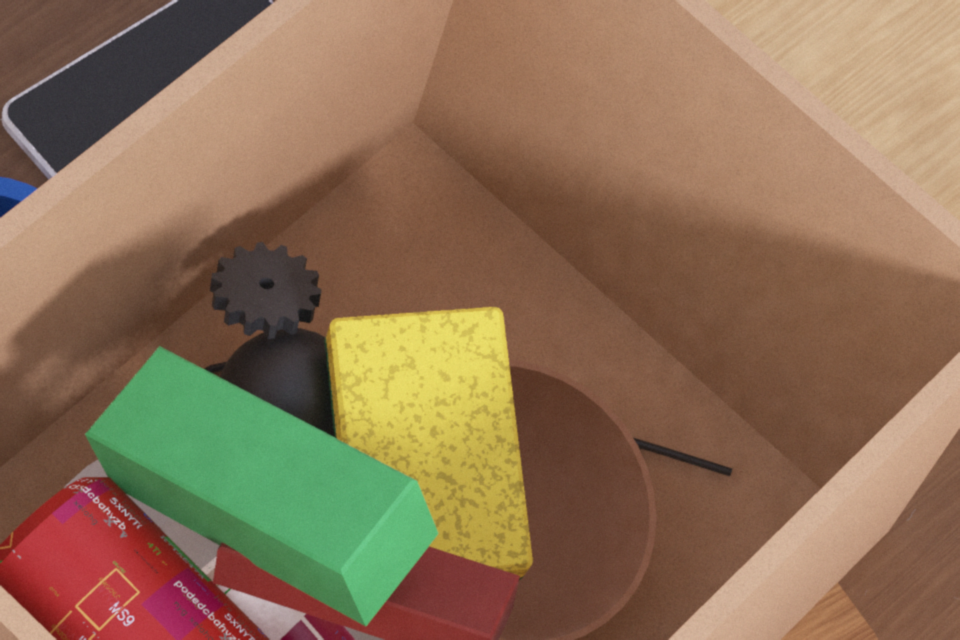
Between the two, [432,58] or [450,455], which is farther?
[432,58]

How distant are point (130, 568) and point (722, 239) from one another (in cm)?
33.4

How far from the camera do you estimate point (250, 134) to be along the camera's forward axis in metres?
1.448

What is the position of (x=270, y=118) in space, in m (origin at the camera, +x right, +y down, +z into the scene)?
(-0.087, -0.084, 1.454)

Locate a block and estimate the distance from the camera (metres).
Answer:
(264, 484), 1.297 metres

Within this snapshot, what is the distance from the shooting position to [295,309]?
147.2cm

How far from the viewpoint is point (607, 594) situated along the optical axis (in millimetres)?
1501

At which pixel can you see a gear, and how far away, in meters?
(265, 290), 1.476 meters

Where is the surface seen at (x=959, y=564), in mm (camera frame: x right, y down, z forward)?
(217, 110, 1575)

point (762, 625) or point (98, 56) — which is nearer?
point (762, 625)

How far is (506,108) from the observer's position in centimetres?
156.4

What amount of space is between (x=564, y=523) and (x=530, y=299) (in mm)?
117

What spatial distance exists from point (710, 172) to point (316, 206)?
0.208 meters

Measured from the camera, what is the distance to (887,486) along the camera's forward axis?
142.0 cm

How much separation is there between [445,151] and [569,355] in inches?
4.61

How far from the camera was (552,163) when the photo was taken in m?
1.565

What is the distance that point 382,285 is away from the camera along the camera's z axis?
1.584m

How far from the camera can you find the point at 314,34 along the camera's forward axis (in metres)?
1.421
